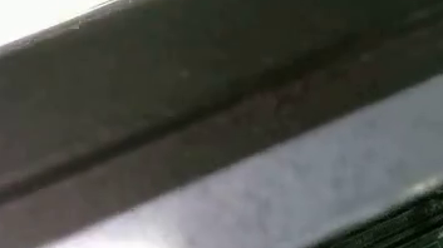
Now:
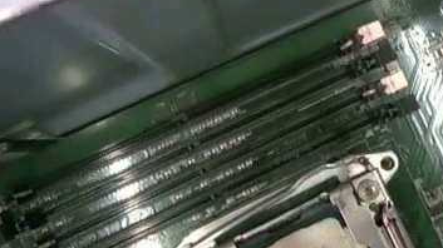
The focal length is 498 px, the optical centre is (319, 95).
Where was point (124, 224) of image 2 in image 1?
out of view
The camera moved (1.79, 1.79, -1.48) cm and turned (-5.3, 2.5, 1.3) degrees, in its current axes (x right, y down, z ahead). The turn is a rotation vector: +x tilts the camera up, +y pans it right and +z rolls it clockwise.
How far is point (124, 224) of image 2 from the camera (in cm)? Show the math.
Match in image 1: out of view, so can't triangulate
Estimated depth ≈ 18.9 cm
